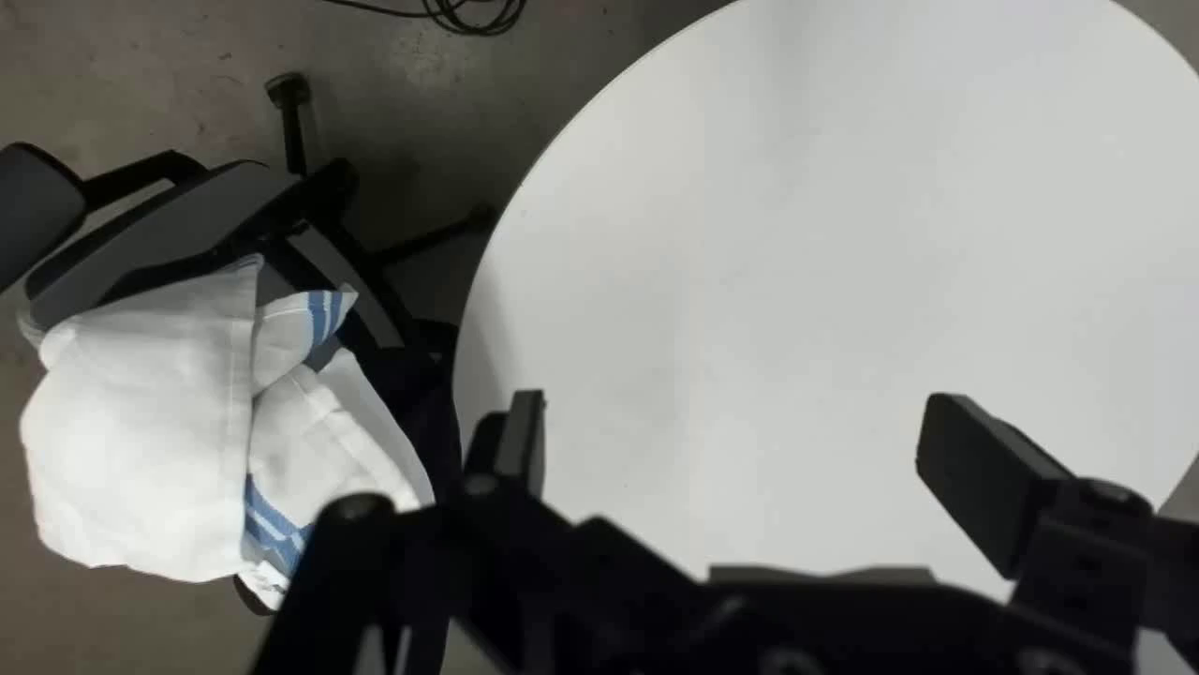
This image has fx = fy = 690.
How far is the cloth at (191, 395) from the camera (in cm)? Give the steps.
Actual size ≈ 18.1 cm
Opposite edges: (158, 289), (246, 572)
Size in pixels = √((246 − 158)² + (572 − 289)²) = 296 px
Depth = focal length × actual size ÷ size in pixels = 690 × 18.1 ÷ 296 = 42.2 cm
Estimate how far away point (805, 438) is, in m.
0.79
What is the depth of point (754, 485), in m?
0.81
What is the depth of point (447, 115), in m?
1.43
